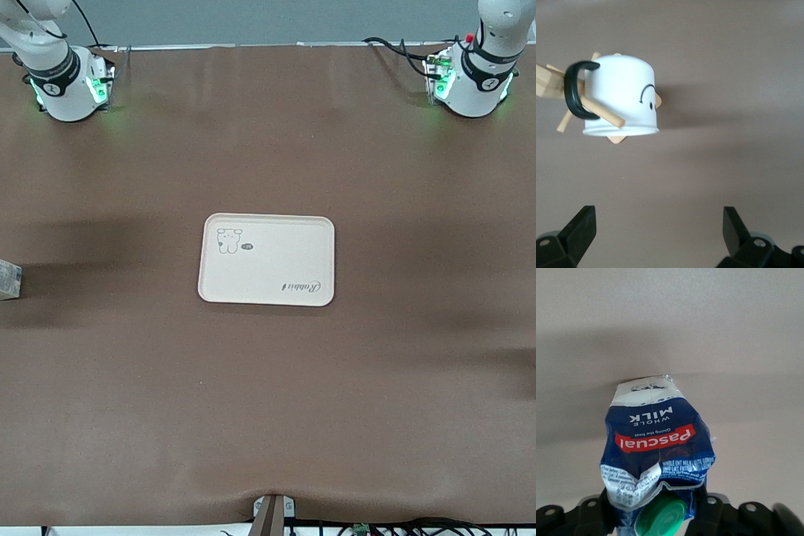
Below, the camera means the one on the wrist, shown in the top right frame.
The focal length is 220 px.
(1) right shift needed to reach the peg at 601,113?
Solution: No
(2) To point my fingers straight at the cup at 624,94, up or down in my image?
Solution: up
(3) How much distance separates the camera from the peg at 601,113 (inches)? Round it. Leave out the unit.
Solution: 8
(4) Whether the cup at 624,94 is to the gripper's right.
Solution: No
(5) How far is the cup at 624,94 from where the picture was taken (inches)? Round it. Leave out the unit.
Solution: 10
